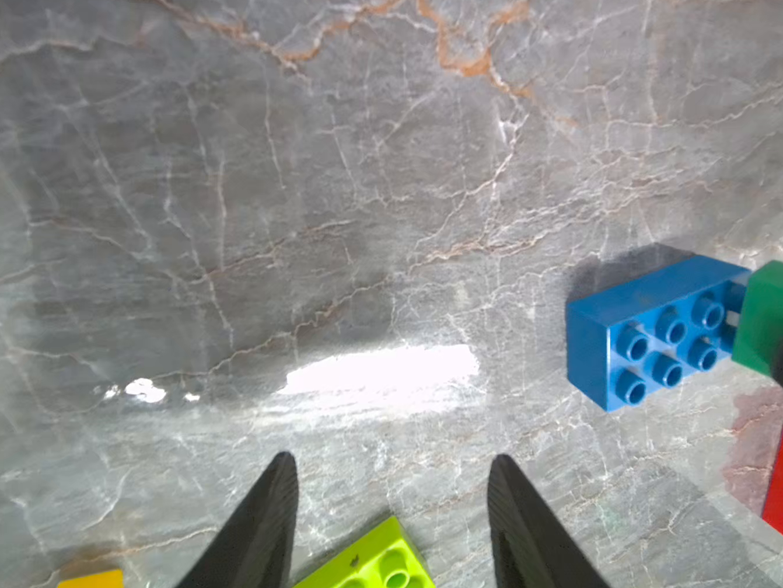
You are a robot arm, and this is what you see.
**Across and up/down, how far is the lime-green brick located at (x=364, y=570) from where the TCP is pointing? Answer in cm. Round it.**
Left: 1 centimetre, down: 6 centimetres

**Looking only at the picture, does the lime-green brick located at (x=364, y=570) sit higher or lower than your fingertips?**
Lower

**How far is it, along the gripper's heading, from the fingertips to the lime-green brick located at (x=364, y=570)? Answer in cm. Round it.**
1 centimetre

